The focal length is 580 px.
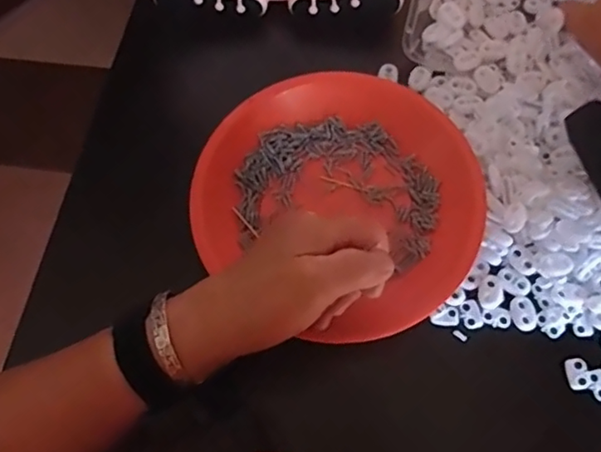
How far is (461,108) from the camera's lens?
17.17 inches

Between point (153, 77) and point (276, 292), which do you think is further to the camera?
point (153, 77)

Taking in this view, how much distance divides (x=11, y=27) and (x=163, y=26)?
126.8cm

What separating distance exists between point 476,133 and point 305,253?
186 millimetres

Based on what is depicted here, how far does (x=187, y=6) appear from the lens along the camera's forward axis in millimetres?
491

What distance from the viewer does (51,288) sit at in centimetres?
53.7

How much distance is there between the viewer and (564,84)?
42.1 cm

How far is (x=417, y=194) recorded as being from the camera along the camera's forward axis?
41.6cm

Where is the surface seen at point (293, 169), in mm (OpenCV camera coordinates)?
(-5, -42, 429)

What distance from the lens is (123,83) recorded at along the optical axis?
0.501 m

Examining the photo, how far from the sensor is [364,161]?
16.86 inches

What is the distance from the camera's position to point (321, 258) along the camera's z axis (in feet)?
0.983

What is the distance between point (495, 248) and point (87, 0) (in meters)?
1.510

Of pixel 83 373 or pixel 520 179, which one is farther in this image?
pixel 520 179

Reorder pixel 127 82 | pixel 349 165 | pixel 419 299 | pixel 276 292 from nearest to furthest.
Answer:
pixel 276 292, pixel 419 299, pixel 349 165, pixel 127 82

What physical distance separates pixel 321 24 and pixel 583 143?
0.734 feet

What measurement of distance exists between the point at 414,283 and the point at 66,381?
0.720 ft

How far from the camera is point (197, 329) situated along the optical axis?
295mm

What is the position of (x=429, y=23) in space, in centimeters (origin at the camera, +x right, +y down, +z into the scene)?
(10.2, -16.0, 45.6)

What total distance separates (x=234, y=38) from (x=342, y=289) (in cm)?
31.1

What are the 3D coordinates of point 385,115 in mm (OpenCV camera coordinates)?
(64, -82, 430)

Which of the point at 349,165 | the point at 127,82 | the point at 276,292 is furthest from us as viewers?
the point at 127,82

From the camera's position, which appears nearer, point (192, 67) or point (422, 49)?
point (422, 49)
